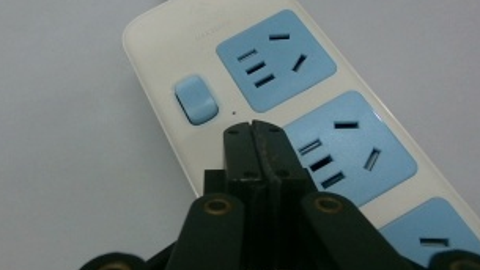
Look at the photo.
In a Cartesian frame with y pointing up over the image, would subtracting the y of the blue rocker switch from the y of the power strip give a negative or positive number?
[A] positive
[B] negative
A

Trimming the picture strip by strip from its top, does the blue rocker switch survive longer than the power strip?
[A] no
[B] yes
B

